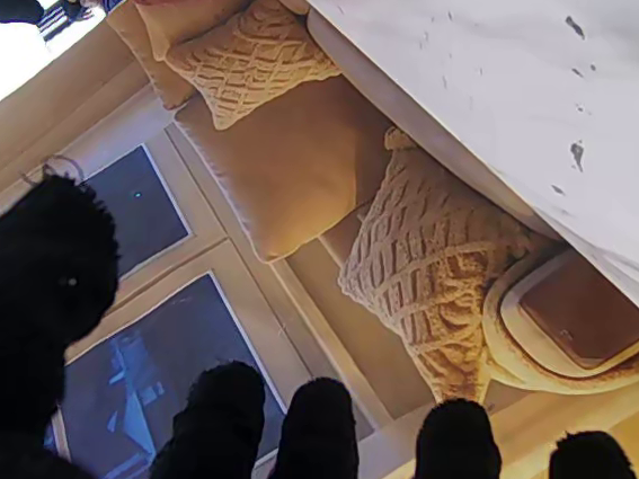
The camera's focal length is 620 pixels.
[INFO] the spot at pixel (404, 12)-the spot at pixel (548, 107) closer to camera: the spot at pixel (548, 107)
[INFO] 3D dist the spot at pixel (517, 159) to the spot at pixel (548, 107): 3.5 inches
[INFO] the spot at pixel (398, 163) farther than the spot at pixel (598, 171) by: 12.0 inches
